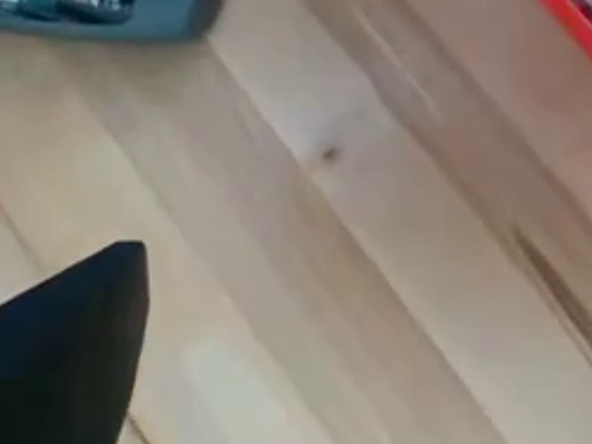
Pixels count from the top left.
Input: How far does the camera sit from the spot at column 450, row 157? Give it in inches. Answer in a sentence.
Output: It's about 9.1 in away.
Input: Depth reading at the spot at column 350, row 238? Give it in inches. Tell me briefly.
Output: Looks like 9.4 in.
Input: From this vantage point, how far off is the spot at column 538, row 86? Give it in inches. Tell me briefly.
Output: About 8.8 in from the camera.
Input: Find the distance between the spot at column 548, row 148 and the camera. Give it in inches. Answer in a sentence.
Output: Its depth is about 8.8 in.
